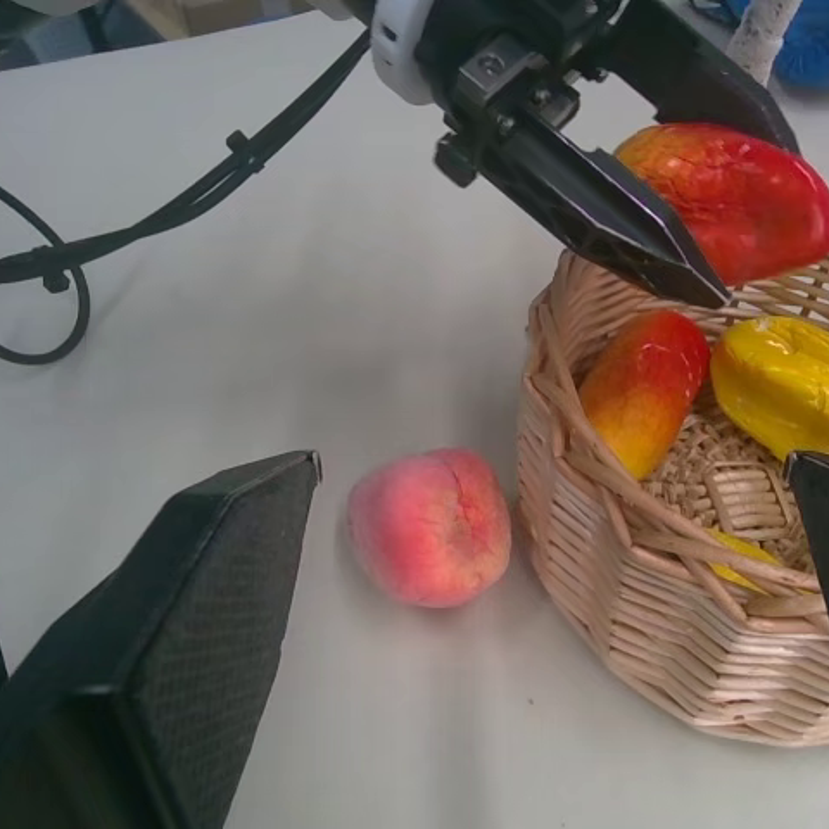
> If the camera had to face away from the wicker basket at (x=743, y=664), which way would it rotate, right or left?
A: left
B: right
A
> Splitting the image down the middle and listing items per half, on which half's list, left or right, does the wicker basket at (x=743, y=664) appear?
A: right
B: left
A
